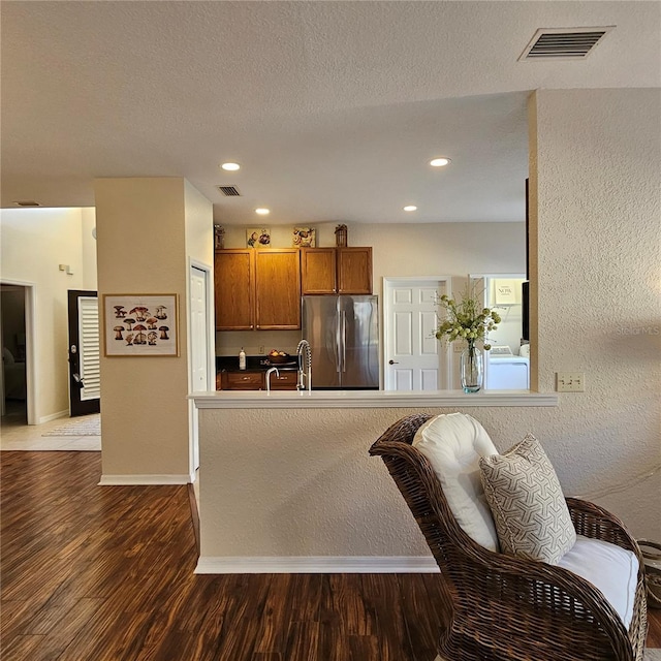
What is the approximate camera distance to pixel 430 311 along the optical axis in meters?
5.66

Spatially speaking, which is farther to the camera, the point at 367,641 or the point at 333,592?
the point at 333,592

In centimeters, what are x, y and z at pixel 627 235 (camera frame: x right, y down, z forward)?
(158, -50, 233)

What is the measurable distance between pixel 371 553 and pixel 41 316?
229 inches

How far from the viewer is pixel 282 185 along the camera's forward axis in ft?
12.8

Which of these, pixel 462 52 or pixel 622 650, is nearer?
pixel 622 650

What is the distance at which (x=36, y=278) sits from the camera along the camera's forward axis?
596 cm

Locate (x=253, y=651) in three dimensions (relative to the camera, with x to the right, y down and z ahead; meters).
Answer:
(-0.31, 1.31, 1.78)

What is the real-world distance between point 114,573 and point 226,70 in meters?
2.66

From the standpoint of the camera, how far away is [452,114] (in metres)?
2.59

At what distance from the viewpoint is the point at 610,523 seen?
1799 mm

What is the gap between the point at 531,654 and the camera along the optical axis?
1.39 meters

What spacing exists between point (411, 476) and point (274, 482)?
100cm

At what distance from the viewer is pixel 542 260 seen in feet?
7.73

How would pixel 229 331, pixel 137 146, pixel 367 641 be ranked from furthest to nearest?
pixel 229 331 → pixel 137 146 → pixel 367 641

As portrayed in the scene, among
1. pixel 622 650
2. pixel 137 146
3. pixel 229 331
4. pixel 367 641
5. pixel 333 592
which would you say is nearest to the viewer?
pixel 622 650

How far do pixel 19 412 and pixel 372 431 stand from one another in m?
6.77

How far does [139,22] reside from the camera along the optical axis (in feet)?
5.83

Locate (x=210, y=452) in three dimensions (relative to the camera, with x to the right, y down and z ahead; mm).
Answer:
(-650, 661, 2359)

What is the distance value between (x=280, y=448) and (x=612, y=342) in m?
1.87

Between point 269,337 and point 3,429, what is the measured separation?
3.76 metres

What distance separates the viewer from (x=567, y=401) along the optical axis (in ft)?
7.72

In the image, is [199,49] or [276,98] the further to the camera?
[276,98]
